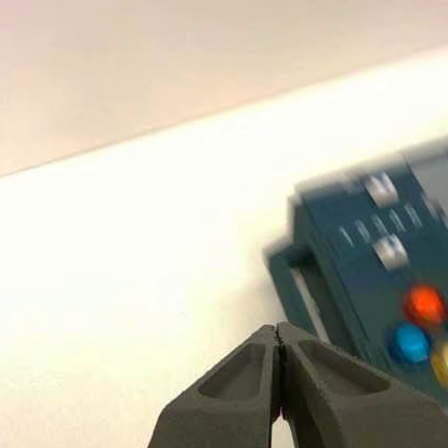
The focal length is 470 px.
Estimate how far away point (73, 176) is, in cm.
54.3
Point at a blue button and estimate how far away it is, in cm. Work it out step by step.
Position in the image: (410, 346)
Edges: (408, 361), (413, 324)
Apparent size = √((413 − 408)² + (361 − 324)²) = 37 px
True size ≈ 2.6 cm
Depth = focal length × true size / apparent size = 470 × 2.6 / 37 = 33.0 cm
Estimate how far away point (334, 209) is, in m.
0.40
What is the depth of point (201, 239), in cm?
49.2
